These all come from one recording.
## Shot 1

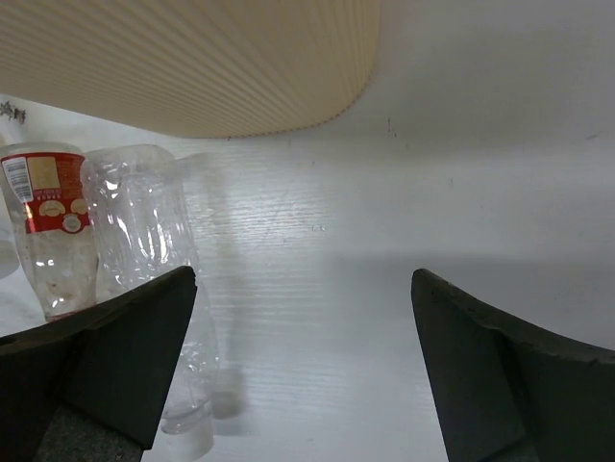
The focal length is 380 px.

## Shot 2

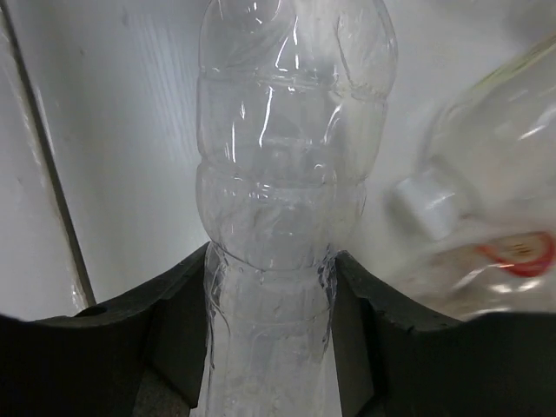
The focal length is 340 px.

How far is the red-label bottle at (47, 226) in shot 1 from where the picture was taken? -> about 0.260 metres
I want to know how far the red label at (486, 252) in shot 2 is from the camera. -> about 0.203 metres
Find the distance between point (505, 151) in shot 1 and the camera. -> about 0.237 metres
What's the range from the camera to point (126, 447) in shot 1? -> about 0.097 metres
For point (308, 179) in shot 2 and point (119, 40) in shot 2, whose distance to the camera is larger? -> point (119, 40) in shot 2
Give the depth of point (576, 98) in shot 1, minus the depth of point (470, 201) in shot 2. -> 0.048 metres
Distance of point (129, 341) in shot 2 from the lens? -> about 0.060 metres
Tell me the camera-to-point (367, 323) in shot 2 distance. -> about 0.071 metres
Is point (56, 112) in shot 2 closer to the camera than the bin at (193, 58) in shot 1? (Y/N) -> N
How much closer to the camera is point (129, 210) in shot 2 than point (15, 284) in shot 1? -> 0.065 metres
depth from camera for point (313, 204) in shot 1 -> about 0.265 metres
